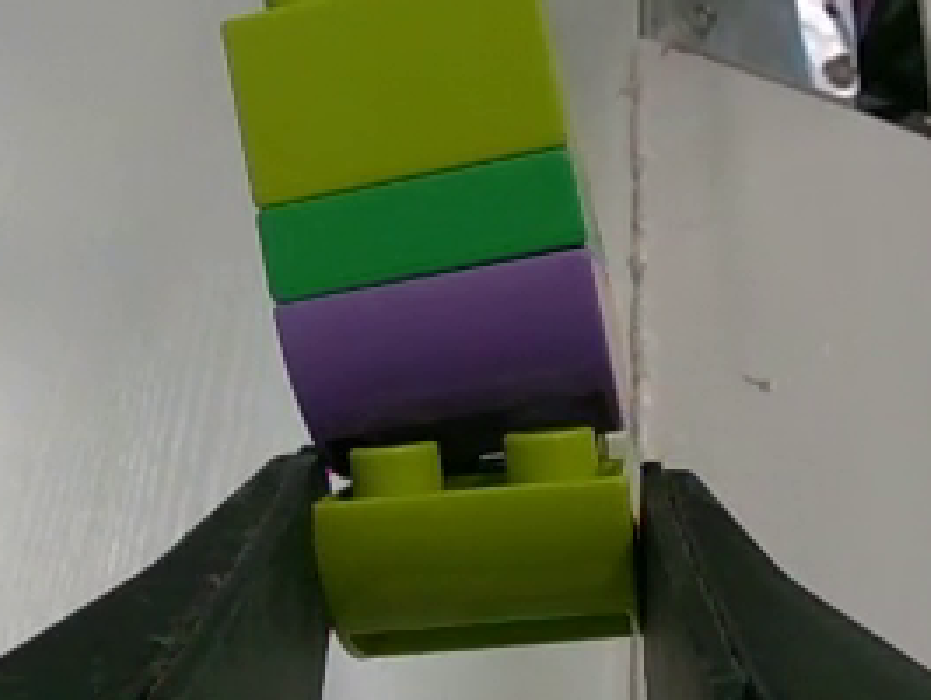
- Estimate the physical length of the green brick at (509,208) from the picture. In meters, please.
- Roughly 0.031 meters.
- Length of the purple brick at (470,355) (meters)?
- Roughly 0.031 meters.
